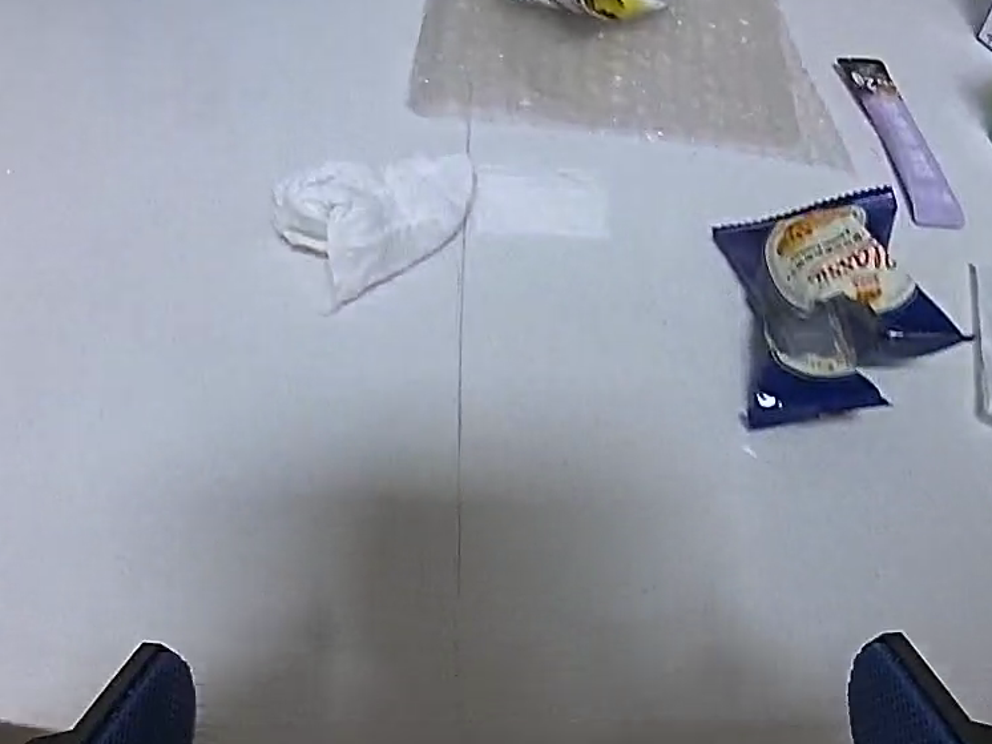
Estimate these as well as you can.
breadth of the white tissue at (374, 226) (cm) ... 4
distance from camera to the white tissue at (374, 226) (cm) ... 25
